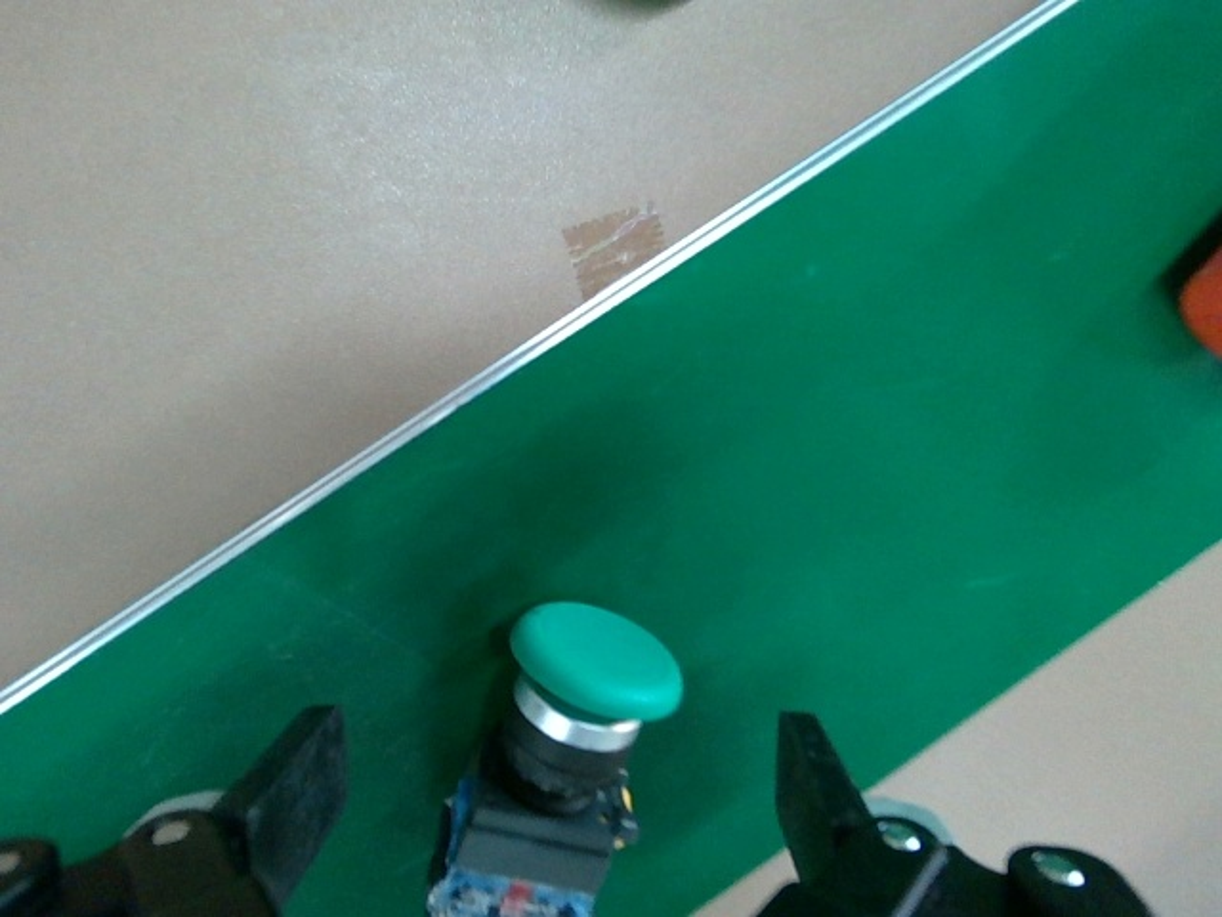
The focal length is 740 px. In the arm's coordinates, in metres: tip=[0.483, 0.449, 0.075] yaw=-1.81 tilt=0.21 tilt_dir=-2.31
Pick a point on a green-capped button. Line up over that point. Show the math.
Green-capped button: at (600, 663)
Where the gripper would land: (567, 730)
Gap right in the image ≈ 0.007 m
Gap up in the image ≈ 0.019 m
Image right, in the arm's axes = (cos(yaw), sin(yaw)) = (cos(-1.81), sin(-1.81)) = (-0.237, -0.972)
Image up, in the arm's axes = (-sin(yaw), cos(yaw)) = (0.972, -0.237)
Move = gap right × image right + gap up × image up = 0.007 × (-0.237, -0.972) + 0.019 × (0.972, -0.237) = (0.017, -0.011) m
Goal = tip + move = (0.483, 0.449) + (0.017, -0.011) = (0.500, 0.438) m
Distance to move = √(0.017² + (-0.011)²) = 0.02025 m
Lined up to begin with (within 0.02 m)? 0.02025 ≥ 0.02, so no
